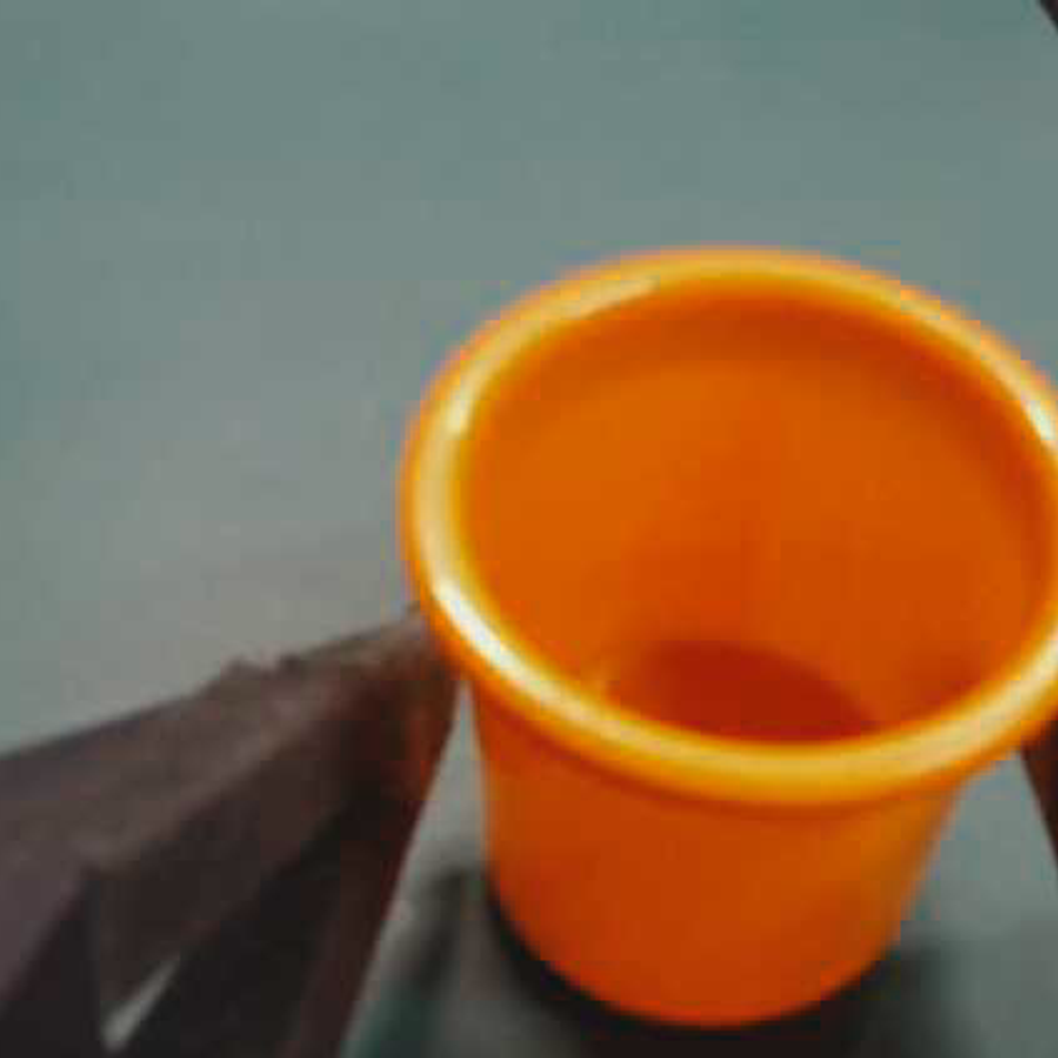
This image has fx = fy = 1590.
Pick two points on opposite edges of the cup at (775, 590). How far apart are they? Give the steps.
Physical size ≈ 7.4 cm
Edges: (688, 254), (872, 961)
Apparent size = sqrt((872 - 688)^2 + (961 - 254)^2) = 731 px
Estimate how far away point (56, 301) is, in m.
0.222
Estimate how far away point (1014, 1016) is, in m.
0.171
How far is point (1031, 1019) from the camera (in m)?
0.171
